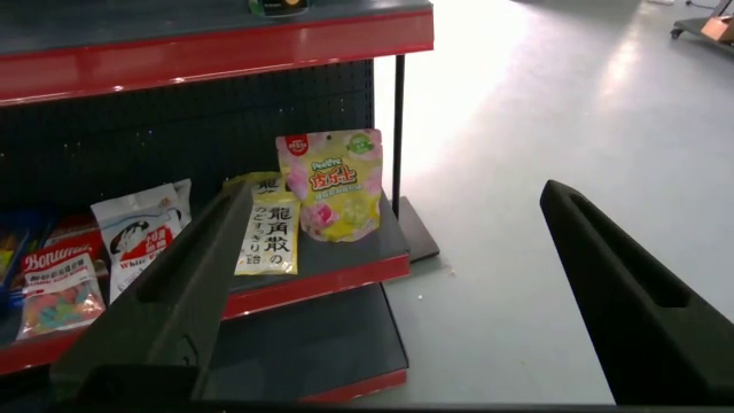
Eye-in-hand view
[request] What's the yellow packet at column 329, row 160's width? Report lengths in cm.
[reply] I'd put it at 15.6 centimetres.
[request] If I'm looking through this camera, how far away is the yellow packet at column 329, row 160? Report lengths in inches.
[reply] Looks like 24.5 inches.
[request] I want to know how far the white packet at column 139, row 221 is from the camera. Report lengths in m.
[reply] Looks like 0.681 metres.
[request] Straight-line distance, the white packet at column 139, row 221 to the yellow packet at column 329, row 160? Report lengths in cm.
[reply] That's roughly 37.3 centimetres.
